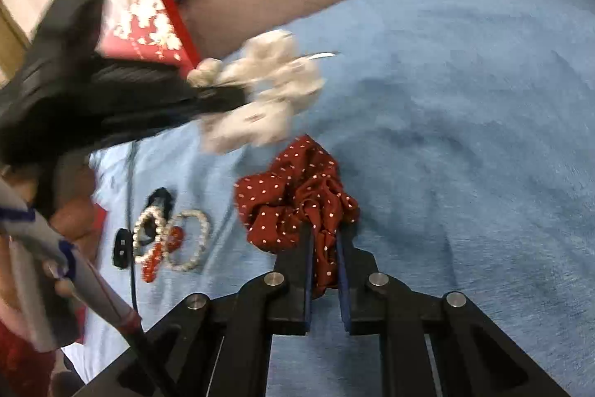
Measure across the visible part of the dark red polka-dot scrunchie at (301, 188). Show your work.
Real size ≈ 5.0 cm
Edges: (263, 250), (345, 191)
Size in the image = √((345 − 263)² + (250 − 191)²) = 101 px
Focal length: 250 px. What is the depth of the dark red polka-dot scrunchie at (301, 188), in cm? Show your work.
Depth = focal length × real size ÷ size in the image = 250 × 5.0 ÷ 101 = 12.4 cm
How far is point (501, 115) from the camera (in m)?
0.12
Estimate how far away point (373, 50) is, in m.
0.22
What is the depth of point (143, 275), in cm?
19.7
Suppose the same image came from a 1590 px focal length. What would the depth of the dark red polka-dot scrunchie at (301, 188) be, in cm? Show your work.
Depth = focal length × real size ÷ size in the image = 1590 × 5.0 ÷ 101 = 78.7 cm
